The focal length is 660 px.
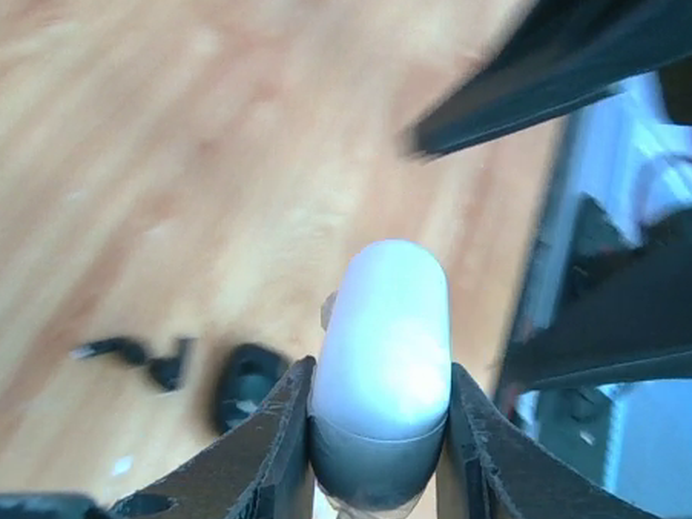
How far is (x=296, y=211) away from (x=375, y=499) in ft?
1.004

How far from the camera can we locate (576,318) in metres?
0.189

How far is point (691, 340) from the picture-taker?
0.531ft

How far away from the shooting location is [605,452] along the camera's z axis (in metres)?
0.543

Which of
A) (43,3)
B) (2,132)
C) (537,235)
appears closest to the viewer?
(2,132)

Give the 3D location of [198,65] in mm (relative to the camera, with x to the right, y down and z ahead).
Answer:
(-83, -110, 391)

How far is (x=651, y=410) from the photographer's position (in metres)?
0.613

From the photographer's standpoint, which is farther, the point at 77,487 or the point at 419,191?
the point at 419,191

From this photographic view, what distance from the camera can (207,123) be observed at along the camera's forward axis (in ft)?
1.255

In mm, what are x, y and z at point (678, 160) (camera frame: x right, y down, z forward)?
(412, -122, 801)

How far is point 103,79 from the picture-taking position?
1.147 feet

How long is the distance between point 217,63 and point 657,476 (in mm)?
521

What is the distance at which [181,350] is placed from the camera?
1.091 feet

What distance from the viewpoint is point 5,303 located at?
0.955 feet

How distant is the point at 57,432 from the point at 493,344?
31.1 cm

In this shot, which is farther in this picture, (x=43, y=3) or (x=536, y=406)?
(x=536, y=406)

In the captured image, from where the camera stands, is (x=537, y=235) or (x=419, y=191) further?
(x=537, y=235)

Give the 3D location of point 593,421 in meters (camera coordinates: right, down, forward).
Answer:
(0.210, 0.137, 0.543)

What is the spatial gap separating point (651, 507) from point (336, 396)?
0.578m

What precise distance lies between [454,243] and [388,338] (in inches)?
15.32

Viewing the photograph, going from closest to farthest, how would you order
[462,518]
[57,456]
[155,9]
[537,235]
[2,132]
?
[462,518]
[57,456]
[2,132]
[155,9]
[537,235]

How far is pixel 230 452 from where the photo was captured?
91mm
